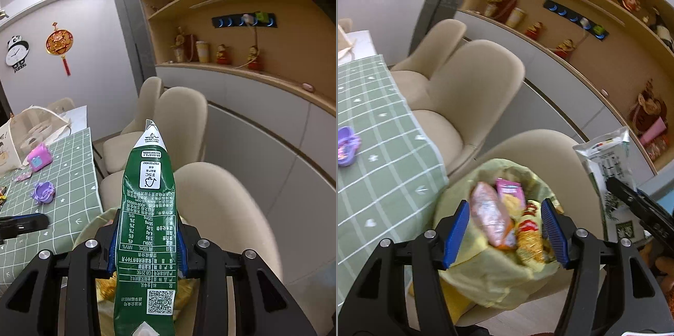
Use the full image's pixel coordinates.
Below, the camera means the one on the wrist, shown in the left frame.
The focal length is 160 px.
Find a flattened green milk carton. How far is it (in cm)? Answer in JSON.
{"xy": [149, 196], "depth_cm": 9.8}
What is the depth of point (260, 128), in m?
0.508
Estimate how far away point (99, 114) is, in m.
2.091
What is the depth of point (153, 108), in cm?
98.8
